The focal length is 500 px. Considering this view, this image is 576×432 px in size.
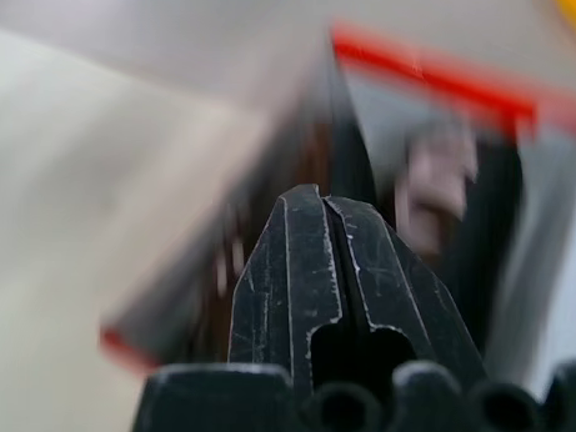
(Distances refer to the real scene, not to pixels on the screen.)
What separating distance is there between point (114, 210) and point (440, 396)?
0.964ft

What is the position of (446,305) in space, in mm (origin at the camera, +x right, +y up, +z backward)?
(21, -12, -67)

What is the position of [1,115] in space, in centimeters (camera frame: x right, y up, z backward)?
(-22.0, 7.7, -37.2)

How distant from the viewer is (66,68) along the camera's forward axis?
395 millimetres

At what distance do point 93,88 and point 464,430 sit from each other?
1.279 feet

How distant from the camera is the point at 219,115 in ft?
1.17

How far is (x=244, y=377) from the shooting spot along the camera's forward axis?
0.187 feet

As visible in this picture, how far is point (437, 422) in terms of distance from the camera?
54 millimetres

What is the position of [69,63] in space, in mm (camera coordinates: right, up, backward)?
(-181, 127, -399)

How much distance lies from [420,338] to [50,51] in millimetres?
437

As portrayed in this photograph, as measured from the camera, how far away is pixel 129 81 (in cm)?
38.2

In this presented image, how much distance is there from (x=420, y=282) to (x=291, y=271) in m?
0.02

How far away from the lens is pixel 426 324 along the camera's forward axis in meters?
0.06

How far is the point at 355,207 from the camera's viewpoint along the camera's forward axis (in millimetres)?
84

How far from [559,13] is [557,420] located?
432 millimetres

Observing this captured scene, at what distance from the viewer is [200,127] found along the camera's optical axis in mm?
353

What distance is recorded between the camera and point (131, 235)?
1.012 ft
